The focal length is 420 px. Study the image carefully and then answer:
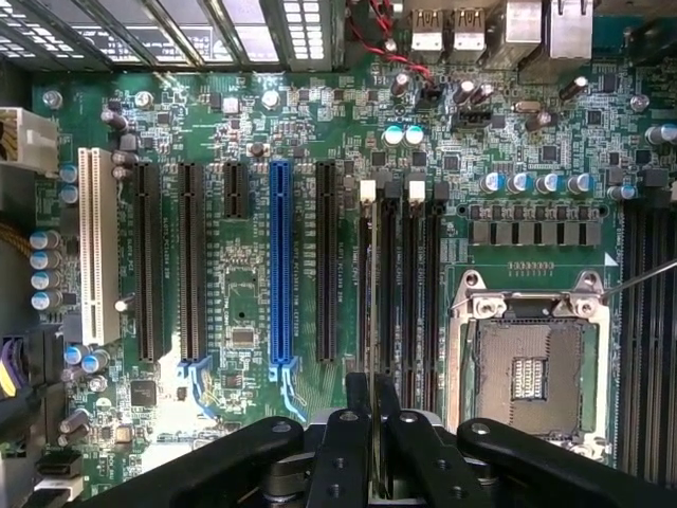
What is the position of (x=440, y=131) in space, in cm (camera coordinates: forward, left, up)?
(19.2, -4.8, 5.9)

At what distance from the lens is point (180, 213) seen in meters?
0.184

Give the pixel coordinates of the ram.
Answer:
[372, 316]

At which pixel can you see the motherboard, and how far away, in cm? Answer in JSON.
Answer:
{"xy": [253, 308], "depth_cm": 19.6}

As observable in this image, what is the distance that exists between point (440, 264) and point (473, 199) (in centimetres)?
3.4

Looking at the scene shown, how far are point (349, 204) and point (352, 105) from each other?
46 millimetres

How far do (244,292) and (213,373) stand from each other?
0.042m

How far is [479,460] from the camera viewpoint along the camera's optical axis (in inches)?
3.77

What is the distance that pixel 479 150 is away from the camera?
0.631ft

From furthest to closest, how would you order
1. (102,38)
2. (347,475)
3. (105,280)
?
1. (105,280)
2. (102,38)
3. (347,475)

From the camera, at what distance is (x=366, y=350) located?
0.640 feet

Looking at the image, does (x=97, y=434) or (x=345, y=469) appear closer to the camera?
(x=345, y=469)

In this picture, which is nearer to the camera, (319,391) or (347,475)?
(347,475)

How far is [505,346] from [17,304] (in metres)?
0.224

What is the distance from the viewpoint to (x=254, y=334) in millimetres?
196

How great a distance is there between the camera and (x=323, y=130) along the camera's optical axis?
0.630 feet

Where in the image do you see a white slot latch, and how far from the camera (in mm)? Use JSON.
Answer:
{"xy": [366, 191], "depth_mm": 176}

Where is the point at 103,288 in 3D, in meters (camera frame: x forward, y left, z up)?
(0.181, 0.103, -0.013)

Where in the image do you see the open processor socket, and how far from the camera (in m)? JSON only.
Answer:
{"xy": [530, 372], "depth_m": 0.196}

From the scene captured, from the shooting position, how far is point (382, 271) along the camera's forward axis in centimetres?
19.2

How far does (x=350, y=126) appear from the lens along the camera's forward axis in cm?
19.2
